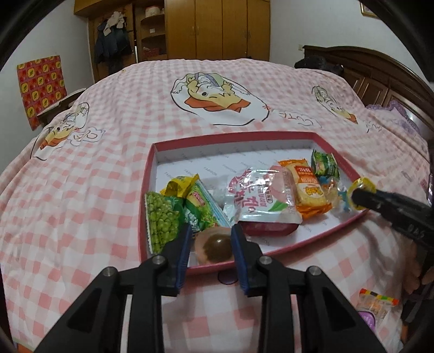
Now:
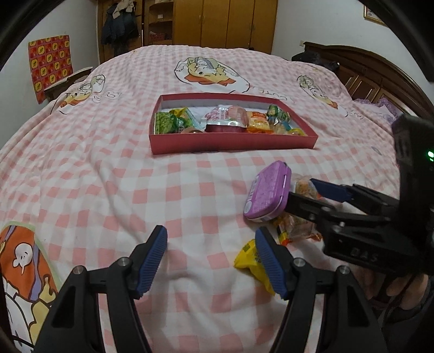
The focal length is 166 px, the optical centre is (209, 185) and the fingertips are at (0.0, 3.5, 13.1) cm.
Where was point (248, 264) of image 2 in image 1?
out of view
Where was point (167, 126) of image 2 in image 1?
[169, 229]
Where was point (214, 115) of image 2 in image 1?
[247, 194]
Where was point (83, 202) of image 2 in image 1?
out of view
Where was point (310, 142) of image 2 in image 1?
[369, 213]
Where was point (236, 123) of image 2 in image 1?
[289, 216]
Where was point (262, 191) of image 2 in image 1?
out of view
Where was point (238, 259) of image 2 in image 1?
out of view
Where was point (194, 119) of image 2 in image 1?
[213, 202]
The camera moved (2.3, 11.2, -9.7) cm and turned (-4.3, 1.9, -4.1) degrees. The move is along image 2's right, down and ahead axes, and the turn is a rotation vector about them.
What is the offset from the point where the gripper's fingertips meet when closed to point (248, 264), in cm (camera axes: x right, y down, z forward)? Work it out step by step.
Same point in image 1: out of view, so can't triangulate
Estimated depth: about 11.4 cm
Right of the camera: about 3.0 cm
Down from the camera: about 6.0 cm
Offset = (right, down, depth) - fingertips = (3.0, 6.0, 11.4) - (0.0, 3.5, 13.1) = (3.0, 2.5, -1.7) cm
Between the fingers? no
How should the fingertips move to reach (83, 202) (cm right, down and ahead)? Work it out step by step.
Same point in image 1: out of view, so can't triangulate
Estimated depth: about 13.8 cm
Right of the camera: about -13.3 cm
Down from the camera: about 1.8 cm
Offset = (right, down, depth) - fingertips = (-13.3, 1.8, 13.8) - (0.0, 3.5, 13.1) = (-13.3, -1.7, 0.7) cm
Between the fingers? no
